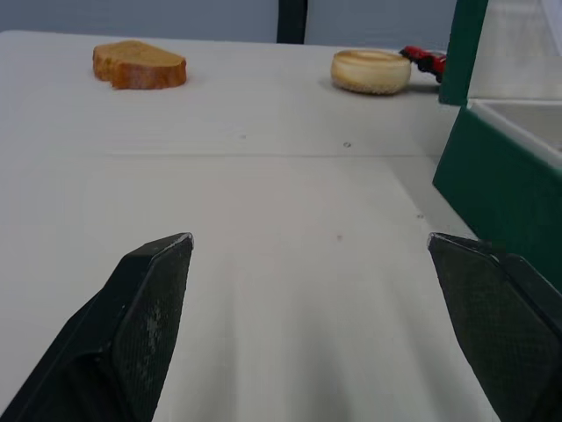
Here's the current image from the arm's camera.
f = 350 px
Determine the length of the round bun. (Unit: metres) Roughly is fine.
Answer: That's around 0.09 meters.
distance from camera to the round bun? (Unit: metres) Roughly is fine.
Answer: Close to 0.38 meters.
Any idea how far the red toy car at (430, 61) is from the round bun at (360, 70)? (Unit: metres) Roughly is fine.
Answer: 0.09 meters or so.
